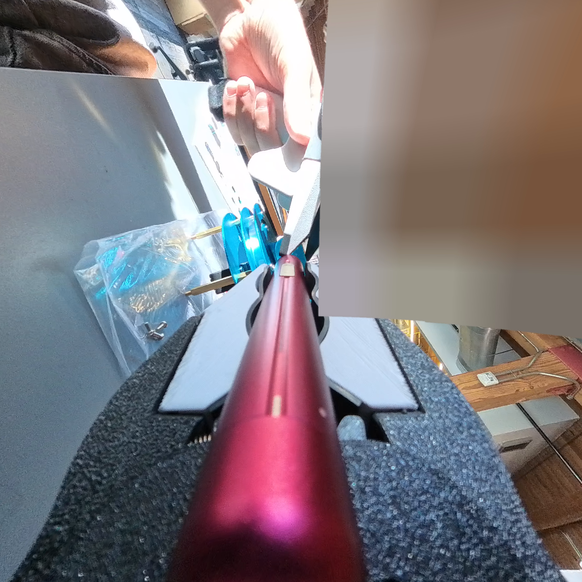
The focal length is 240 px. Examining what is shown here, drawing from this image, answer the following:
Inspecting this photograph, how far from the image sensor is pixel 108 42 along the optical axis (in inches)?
9.48

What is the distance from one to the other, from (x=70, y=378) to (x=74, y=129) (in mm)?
142

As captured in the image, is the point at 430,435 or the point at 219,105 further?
the point at 219,105

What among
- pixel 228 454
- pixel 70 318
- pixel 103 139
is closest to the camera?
pixel 228 454

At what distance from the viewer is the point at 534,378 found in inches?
87.97

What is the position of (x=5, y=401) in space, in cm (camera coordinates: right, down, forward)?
(-9.4, 3.6, 8.0)

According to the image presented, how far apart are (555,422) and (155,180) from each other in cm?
487.0

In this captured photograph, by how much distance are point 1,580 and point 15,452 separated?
32mm

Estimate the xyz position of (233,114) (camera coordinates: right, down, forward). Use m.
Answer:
(-0.049, -0.150, 0.207)

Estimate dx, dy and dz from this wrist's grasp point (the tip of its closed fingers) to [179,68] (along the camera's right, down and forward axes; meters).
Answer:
(-1.285, -2.565, 2.674)

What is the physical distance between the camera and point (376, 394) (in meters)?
0.07

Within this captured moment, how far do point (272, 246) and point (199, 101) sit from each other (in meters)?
0.40

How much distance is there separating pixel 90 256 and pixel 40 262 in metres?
0.03

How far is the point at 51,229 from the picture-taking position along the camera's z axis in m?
0.11

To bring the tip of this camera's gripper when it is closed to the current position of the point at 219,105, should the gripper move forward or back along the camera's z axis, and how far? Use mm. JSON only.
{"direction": "forward", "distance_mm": 60}

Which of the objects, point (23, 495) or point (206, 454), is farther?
point (23, 495)

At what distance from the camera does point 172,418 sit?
61 mm

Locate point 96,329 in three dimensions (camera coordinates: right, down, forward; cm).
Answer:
(-9.4, 1.9, 11.8)

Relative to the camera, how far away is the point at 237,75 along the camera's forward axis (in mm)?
208

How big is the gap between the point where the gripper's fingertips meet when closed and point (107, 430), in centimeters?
11.4

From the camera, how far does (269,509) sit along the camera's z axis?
0.123 ft

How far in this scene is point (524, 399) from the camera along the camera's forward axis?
2.30 meters

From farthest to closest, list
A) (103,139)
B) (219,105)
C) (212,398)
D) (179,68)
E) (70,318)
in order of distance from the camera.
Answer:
(179,68) > (219,105) > (103,139) > (70,318) > (212,398)

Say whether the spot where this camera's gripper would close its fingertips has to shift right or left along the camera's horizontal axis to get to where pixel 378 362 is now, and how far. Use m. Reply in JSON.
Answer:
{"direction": "right", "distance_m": 0.028}

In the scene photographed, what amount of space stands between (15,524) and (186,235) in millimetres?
204

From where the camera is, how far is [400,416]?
2.41 inches
